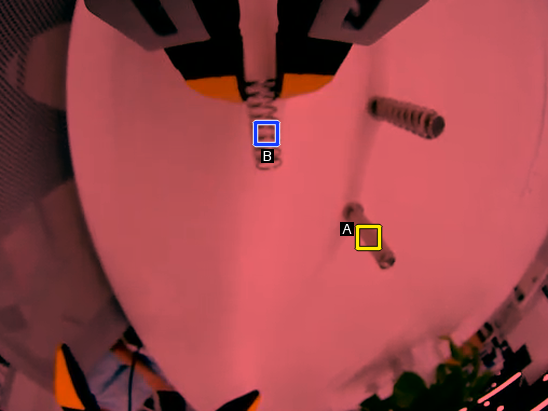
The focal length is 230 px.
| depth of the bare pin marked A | 14 cm. |
